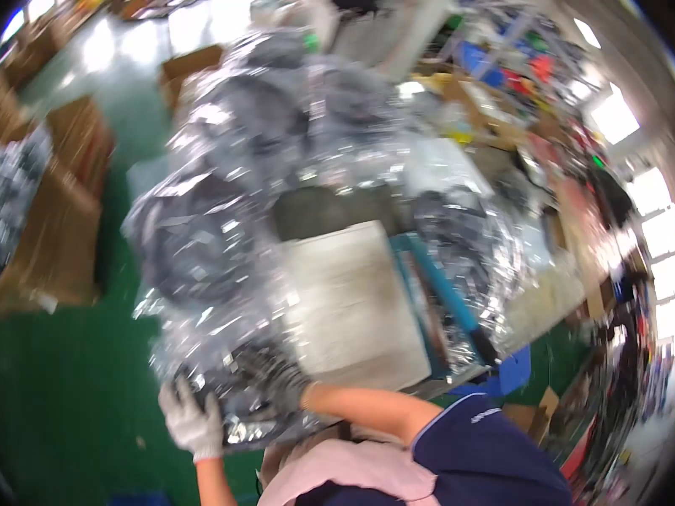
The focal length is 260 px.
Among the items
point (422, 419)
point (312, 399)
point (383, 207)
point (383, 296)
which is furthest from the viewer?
point (383, 207)

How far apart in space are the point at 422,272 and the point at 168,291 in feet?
1.744

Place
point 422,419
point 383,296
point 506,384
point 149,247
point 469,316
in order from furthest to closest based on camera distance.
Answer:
point 506,384 > point 383,296 > point 469,316 > point 149,247 > point 422,419

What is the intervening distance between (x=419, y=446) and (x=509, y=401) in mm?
2160

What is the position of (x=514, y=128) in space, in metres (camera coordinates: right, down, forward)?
(0.839, -0.599, 0.906)

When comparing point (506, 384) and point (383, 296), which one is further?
point (506, 384)

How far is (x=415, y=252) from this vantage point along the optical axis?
1.974 feet

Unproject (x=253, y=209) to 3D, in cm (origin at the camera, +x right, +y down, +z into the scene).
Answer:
(-14.5, -7.6, 42.9)

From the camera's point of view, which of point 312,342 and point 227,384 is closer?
point 227,384

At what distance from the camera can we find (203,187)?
385 mm

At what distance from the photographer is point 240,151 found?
436 mm

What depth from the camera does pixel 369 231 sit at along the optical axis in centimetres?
61.8

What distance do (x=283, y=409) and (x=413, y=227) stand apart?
0.548 m

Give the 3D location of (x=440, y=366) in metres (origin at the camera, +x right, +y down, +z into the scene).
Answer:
(0.258, 0.277, 0.563)

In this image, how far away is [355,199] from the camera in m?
0.700

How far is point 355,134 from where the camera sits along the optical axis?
52.5 centimetres

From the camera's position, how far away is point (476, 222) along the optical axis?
755 millimetres

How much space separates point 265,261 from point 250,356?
0.669 ft

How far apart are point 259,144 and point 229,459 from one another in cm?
129.2

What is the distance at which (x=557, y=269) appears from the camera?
0.967 meters

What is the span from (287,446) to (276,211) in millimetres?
578

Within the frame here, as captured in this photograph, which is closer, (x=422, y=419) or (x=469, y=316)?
(x=422, y=419)

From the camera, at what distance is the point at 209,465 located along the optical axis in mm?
302
